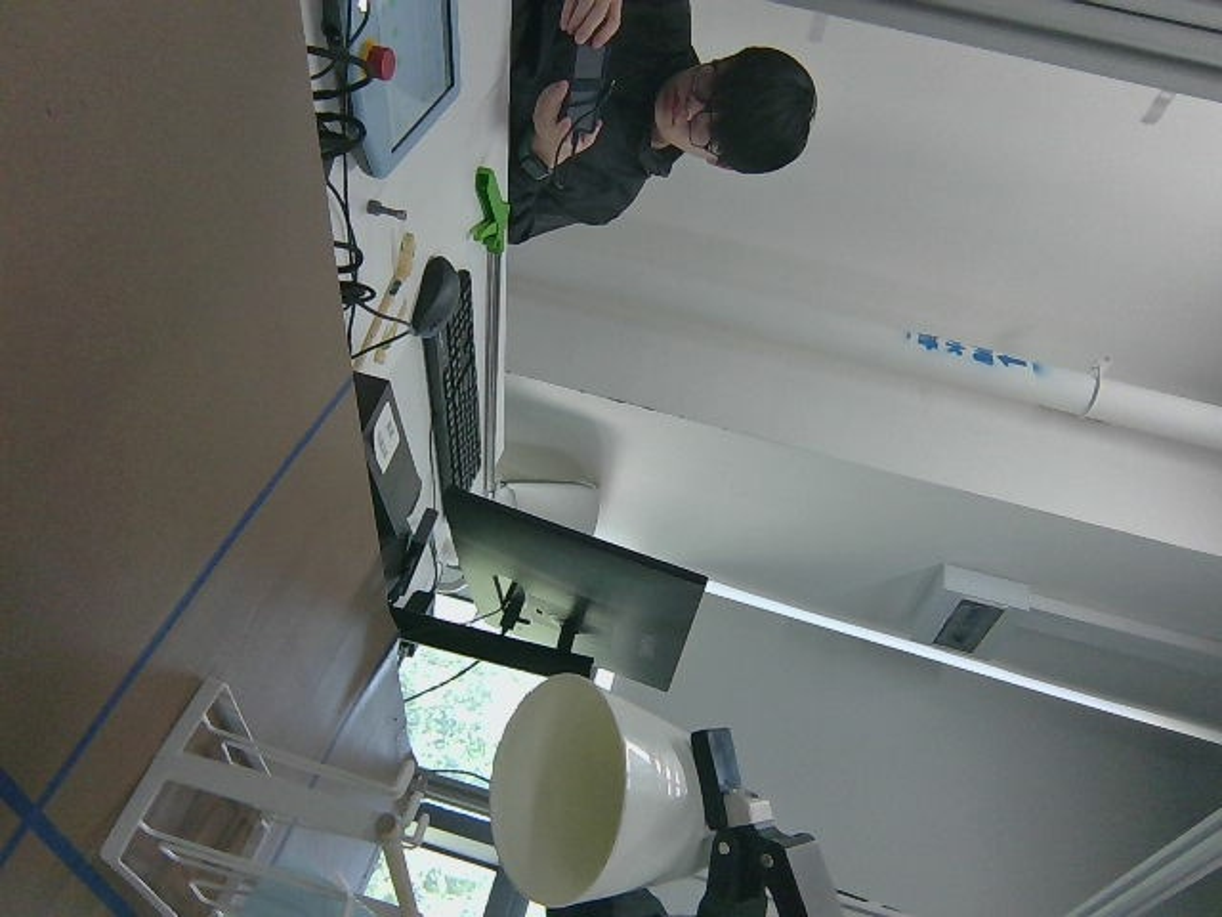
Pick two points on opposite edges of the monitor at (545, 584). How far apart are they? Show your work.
Real size ≈ 30.9 cm
Edges: (458, 553), (686, 634)
Apparent size = √((686 − 458)² + (634 − 553)²) = 242 px
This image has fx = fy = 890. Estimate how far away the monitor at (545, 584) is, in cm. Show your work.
Depth = focal length × real size / apparent size = 890 × 30.9 / 242 = 113.6 cm
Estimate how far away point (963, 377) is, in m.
2.448
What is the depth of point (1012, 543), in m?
2.399
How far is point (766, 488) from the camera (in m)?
2.493
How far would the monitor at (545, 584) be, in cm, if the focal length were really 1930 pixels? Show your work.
Depth = focal length × real size / apparent size = 1930 × 30.9 / 242 = 246.4 cm
